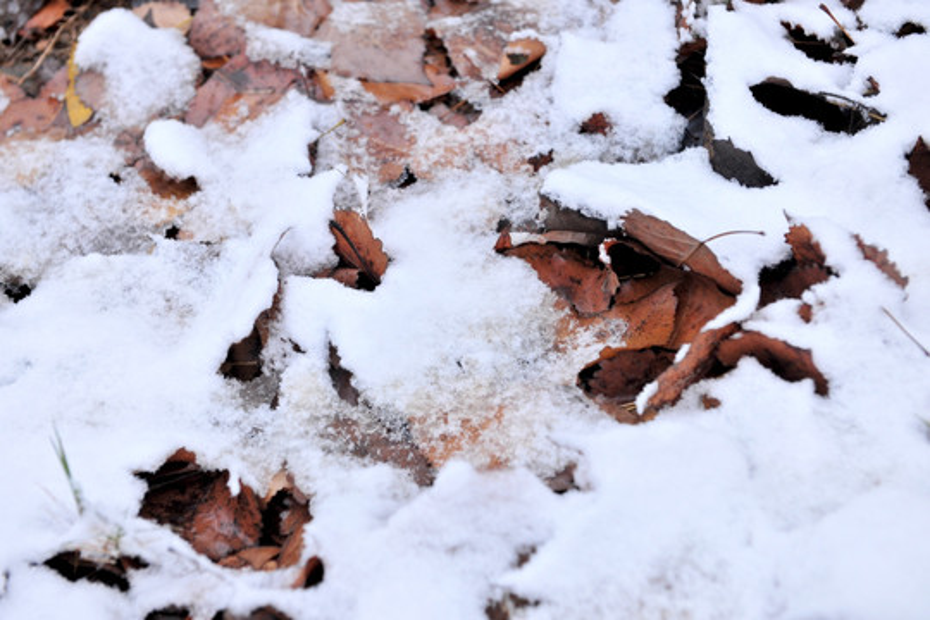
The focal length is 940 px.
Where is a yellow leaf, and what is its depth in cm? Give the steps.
Position in the image: (73, 97)
Opposite edges: (71, 49), (78, 126)
Apparent span = √((78 − 71)² + (126 − 49)²) = 77 px
True span ≈ 5.1 cm
Distance = focal length × true span ÷ apparent span = 940 × 5.1 ÷ 77 = 62.3 cm
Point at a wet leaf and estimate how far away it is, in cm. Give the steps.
Position in the image: (679, 248)
Opposite edges: (626, 216), (741, 288)
Apparent span = √((741 − 626)² + (288 − 216)²) = 136 px
True span ≈ 6.6 cm
Distance = focal length × true span ÷ apparent span = 940 × 6.6 ÷ 136 = 45.6 cm
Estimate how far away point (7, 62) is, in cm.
67.0
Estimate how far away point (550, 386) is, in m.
0.45
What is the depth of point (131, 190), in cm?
56.9
